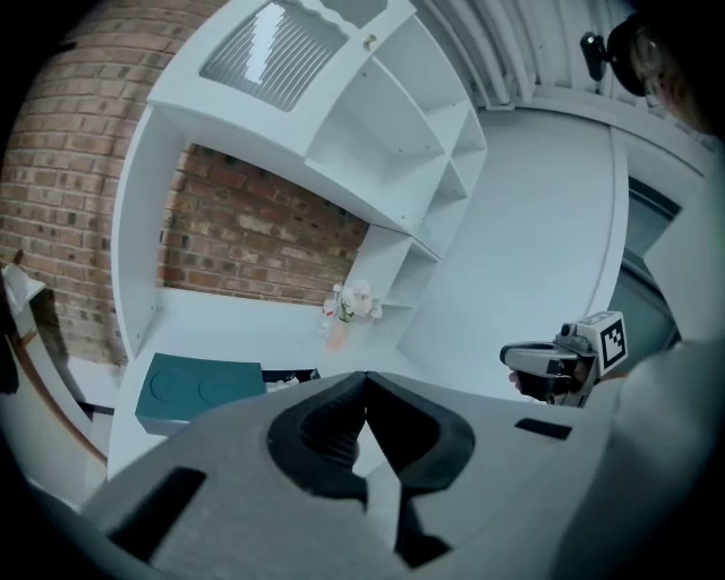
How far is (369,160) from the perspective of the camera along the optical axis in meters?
0.561

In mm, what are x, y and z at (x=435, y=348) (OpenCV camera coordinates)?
(447, 364, 975)

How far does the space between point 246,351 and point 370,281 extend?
48.5cm

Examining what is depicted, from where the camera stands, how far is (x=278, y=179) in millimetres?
485

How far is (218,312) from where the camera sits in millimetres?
469

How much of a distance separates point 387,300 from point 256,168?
65.4 centimetres

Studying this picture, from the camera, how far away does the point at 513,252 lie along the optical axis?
741mm

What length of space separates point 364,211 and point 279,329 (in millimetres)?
505

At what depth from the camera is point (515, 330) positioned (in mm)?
695

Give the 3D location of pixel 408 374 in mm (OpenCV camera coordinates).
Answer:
(204, 381, 704)

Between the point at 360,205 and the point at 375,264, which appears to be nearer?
the point at 360,205

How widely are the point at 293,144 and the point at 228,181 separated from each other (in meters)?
0.355

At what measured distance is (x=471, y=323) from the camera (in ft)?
2.808

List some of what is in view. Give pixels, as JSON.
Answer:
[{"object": "lid", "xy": [198, 386]}]

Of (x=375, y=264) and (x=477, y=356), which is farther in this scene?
(x=477, y=356)

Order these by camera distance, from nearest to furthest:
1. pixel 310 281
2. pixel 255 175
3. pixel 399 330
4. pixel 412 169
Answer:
pixel 255 175 → pixel 412 169 → pixel 310 281 → pixel 399 330

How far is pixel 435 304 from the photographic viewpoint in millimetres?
1020

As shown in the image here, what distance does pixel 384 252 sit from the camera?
2.054ft
